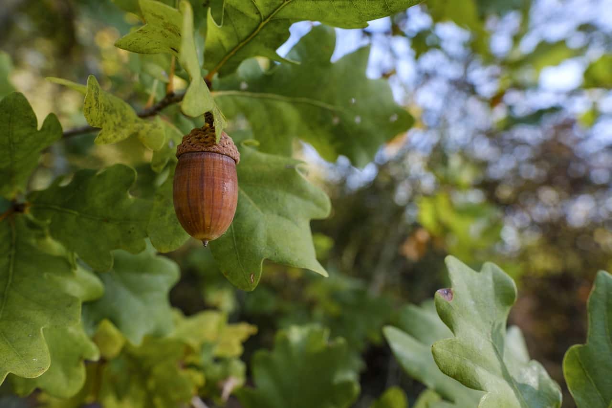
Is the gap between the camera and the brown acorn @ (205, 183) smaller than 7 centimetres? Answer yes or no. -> no
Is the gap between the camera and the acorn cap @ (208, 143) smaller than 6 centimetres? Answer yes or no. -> no
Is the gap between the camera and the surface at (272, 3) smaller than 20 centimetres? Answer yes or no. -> yes
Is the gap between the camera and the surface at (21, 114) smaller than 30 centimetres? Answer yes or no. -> yes
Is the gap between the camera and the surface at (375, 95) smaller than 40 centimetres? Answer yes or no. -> yes
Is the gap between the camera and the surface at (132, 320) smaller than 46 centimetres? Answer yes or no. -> yes
